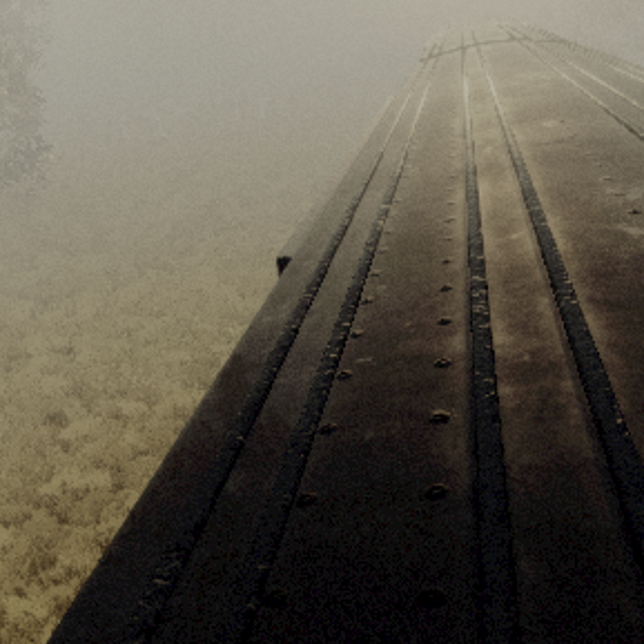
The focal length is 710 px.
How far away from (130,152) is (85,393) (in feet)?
95.6

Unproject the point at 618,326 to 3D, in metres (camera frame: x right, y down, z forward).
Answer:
(0.94, 0.00, 2.41)

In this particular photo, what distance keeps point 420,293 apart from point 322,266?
0.80 meters

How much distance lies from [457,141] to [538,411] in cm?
426

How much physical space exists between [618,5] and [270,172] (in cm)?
2272

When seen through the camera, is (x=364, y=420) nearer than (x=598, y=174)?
Yes

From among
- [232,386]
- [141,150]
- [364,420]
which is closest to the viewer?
[364,420]

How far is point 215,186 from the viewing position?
30577mm

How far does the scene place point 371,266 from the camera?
356 centimetres

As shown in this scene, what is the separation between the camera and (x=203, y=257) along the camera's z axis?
69.0 feet

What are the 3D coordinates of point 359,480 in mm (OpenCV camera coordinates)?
(90, 410, 1950)

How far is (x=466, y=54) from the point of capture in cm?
1395

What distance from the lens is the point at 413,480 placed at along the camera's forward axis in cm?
190

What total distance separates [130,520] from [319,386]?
0.75 meters

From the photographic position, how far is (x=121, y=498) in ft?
35.7

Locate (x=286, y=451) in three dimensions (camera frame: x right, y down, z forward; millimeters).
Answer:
(-117, 381, 2188)

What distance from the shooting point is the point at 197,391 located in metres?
13.6

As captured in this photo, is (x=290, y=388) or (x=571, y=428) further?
(x=290, y=388)

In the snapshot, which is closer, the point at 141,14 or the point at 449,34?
the point at 449,34

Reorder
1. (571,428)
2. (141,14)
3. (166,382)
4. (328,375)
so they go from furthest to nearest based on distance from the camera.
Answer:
(141,14), (166,382), (328,375), (571,428)

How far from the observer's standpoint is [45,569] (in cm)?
996

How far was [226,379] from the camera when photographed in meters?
2.79
